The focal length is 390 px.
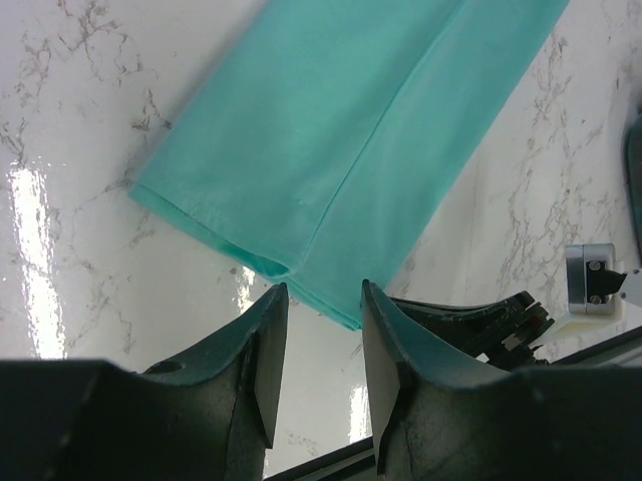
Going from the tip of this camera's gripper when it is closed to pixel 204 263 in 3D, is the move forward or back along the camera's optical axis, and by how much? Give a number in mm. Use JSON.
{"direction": "forward", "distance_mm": 116}

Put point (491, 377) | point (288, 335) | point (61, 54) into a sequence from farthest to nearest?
point (288, 335) > point (61, 54) > point (491, 377)

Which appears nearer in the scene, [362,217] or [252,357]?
[252,357]

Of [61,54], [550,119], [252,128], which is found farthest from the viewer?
[550,119]

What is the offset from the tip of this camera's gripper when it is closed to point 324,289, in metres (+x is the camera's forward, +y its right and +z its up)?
(0.167, 0.000, -0.019)

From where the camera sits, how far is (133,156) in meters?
0.232

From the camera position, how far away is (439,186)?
13.88 inches

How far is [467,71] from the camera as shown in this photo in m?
0.344

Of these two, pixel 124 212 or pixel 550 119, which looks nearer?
pixel 124 212

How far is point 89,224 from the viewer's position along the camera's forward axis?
0.747ft

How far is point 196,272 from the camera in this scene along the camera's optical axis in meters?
0.264

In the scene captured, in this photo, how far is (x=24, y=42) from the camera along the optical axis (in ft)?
0.650

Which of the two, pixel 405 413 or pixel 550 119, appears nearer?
pixel 405 413

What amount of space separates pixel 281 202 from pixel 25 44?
6.45 inches

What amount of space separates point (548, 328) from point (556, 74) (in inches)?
11.84

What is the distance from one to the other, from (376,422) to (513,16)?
0.392 metres

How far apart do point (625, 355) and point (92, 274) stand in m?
0.761

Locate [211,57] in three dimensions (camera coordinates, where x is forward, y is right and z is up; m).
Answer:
(0.243, -0.072, 0.115)

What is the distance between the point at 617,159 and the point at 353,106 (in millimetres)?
413

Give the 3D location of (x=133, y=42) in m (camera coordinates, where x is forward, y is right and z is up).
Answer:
(0.221, -0.110, 0.114)

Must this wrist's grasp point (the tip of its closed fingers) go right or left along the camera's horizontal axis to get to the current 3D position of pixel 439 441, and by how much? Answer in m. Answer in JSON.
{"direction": "right", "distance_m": 0.018}

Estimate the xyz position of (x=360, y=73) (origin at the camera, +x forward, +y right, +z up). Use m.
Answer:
(0.296, 0.026, 0.127)

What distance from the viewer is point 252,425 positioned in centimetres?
8.1

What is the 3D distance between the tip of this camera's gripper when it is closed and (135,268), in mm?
151

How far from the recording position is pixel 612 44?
17.80 inches

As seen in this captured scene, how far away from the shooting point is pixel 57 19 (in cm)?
20.3
